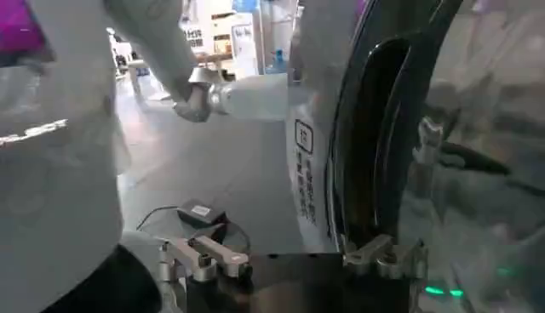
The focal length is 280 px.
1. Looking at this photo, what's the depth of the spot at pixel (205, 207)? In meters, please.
1.201 meters, roughly.
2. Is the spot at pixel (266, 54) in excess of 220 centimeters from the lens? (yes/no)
yes
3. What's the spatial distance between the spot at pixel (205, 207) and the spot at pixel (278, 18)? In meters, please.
Roughly 3.331 meters in a straight line.
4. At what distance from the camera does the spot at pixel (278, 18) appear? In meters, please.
It's roughly 3.754 meters from the lens.
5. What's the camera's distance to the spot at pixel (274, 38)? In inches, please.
Depth: 152.6 inches.
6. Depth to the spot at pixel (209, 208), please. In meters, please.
I'd estimate 1.186 meters.
